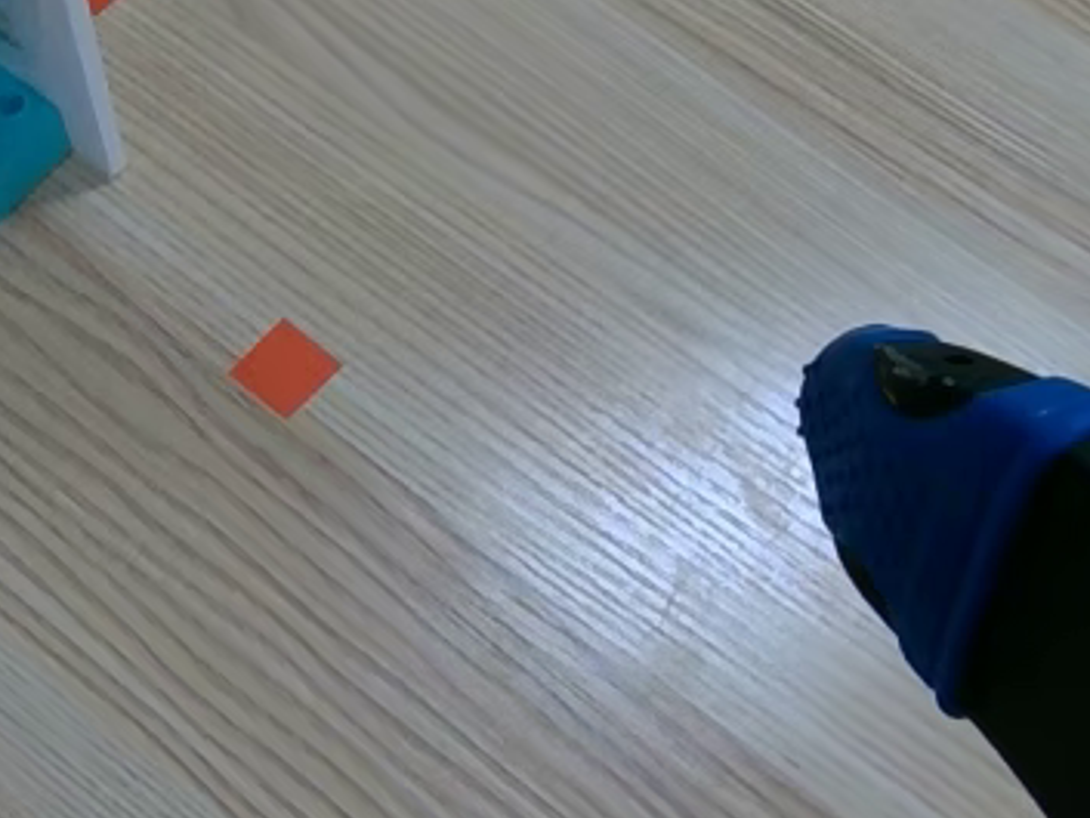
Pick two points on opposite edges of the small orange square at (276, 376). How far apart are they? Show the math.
Actual size ~ 2.0 cm
Endpoints: (256, 397), (313, 340)
Apparent size = sqrt((313 - 256)**2 + (397 - 340)**2) = 81 px
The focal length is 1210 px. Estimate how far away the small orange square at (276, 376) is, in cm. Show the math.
Depth = focal length * actual size / apparent size = 1210 * 2.0 / 81 = 29.9 cm
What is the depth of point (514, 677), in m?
0.275
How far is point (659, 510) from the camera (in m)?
0.296
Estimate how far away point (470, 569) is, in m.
0.284
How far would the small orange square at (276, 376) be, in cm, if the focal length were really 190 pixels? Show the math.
Depth = focal length * actual size / apparent size = 190 * 2.0 / 81 = 4.7 cm
